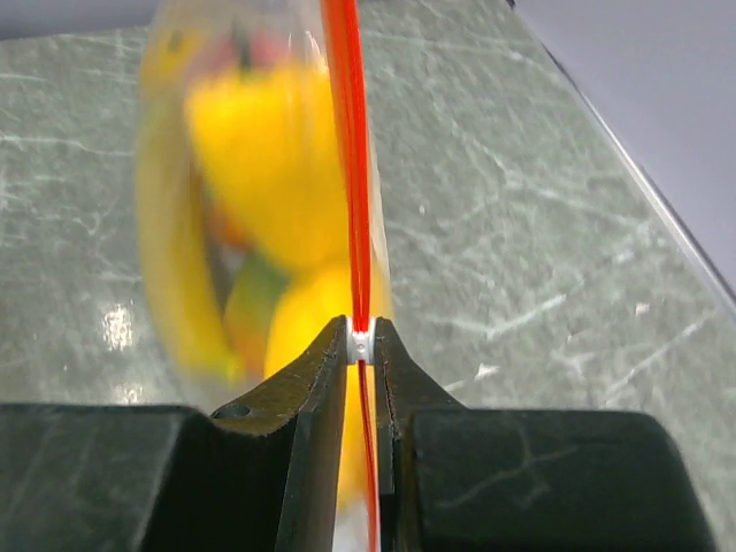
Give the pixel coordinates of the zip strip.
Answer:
(349, 138)

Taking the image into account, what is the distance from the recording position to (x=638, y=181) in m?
0.555

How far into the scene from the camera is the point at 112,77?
0.486 meters

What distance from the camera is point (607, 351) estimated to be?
1.472 ft

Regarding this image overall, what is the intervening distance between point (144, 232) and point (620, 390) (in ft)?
1.562

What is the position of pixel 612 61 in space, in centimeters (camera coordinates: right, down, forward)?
(29.9, -26.9, 56.9)

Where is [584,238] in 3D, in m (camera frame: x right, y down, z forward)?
(0.232, -0.039, 0.502)

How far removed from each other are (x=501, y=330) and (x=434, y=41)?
1.300 feet

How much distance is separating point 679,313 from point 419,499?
1.822ft

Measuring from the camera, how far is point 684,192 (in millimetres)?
540

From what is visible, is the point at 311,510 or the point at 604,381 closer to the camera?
the point at 311,510

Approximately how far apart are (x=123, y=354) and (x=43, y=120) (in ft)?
0.876

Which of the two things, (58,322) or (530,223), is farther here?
(530,223)

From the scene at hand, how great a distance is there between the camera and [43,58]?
0.482 m

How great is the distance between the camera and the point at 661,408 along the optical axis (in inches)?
17.03

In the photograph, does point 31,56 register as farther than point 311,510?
Yes

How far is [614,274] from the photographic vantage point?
0.489m

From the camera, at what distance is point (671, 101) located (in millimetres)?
519
